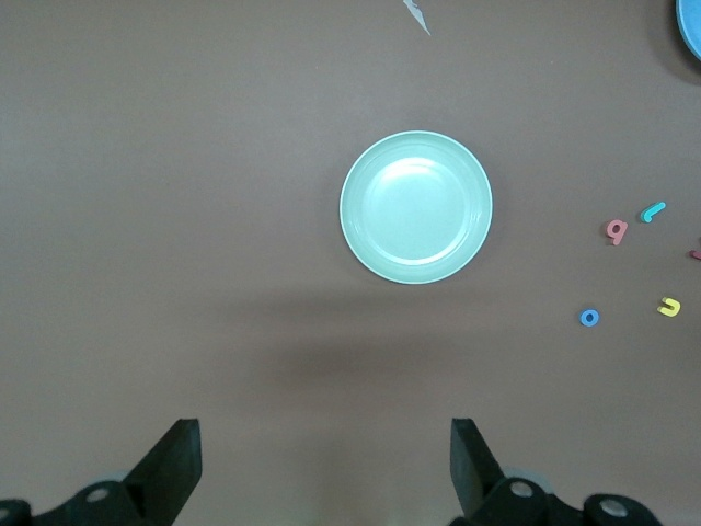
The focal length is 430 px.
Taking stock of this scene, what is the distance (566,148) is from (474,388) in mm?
354

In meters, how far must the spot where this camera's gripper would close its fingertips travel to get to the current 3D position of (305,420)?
0.492

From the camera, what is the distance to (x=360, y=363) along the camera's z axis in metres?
0.609

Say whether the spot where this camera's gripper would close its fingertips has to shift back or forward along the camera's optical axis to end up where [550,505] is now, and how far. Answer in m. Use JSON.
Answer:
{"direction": "back", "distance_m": 0.065}

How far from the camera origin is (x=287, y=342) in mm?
605

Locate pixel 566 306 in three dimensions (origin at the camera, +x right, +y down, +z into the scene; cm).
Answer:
(29.9, 5.4, 59.4)

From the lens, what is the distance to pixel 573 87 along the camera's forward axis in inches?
21.52

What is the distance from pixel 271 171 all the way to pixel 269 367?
27.6cm

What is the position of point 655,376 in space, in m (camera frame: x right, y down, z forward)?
(0.437, 0.157, 0.609)

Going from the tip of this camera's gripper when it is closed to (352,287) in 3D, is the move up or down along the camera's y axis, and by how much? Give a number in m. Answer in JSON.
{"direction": "up", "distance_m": 0.035}

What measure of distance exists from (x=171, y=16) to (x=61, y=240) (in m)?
0.334

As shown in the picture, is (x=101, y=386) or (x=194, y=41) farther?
(x=101, y=386)

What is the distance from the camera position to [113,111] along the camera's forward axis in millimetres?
556

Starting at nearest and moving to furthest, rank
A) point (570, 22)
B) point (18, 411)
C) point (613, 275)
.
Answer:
point (570, 22)
point (613, 275)
point (18, 411)

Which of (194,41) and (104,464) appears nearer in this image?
(194,41)

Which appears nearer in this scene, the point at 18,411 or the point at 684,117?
the point at 684,117

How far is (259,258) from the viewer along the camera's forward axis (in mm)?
586

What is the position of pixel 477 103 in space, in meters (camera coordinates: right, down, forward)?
(0.161, -0.214, 0.551)

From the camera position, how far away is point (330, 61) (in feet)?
1.785

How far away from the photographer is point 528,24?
1.755 feet

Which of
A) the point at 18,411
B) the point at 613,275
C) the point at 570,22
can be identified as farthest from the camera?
the point at 18,411

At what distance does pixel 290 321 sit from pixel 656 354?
52.6cm

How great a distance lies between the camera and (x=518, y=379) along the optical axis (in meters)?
0.611

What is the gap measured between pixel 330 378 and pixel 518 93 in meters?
0.464

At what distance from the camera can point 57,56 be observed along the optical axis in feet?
1.791

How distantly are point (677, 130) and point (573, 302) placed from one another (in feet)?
0.856

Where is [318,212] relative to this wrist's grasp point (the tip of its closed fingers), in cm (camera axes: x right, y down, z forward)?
(-3.8, -13.8, 41.1)
